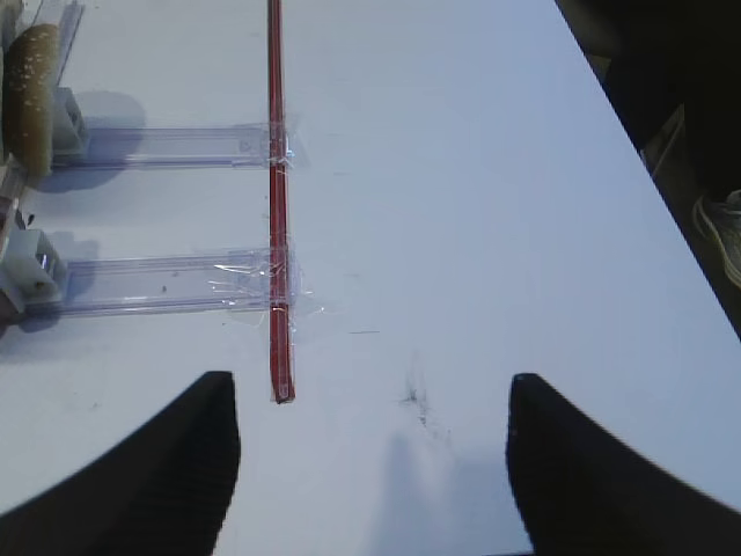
Counting only the direction the gripper points, the red strip at pixel [277, 197] is ahead of the jaw tips by 0.268 meters.
The lateral offset of the red strip at pixel [277, 197] from the gripper fingertips is 0.063 meters to the left.
